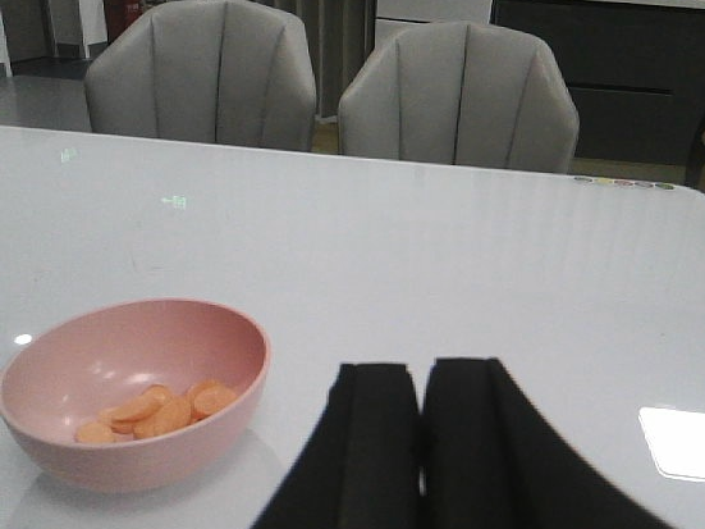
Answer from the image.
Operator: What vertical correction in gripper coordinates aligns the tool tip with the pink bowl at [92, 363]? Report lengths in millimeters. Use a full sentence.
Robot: The gripper's vertical error to the pink bowl at [92, 363], expressed in its own frame, is 129 mm down.
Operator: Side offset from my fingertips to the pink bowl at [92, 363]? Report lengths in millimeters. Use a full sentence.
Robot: In the left-right direction, the pink bowl is displaced from the claw by 188 mm to the left.
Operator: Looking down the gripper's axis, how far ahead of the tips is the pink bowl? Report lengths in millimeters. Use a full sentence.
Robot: Along the gripper's pointing direction, the pink bowl lies ahead of the fingertips by 223 mm.
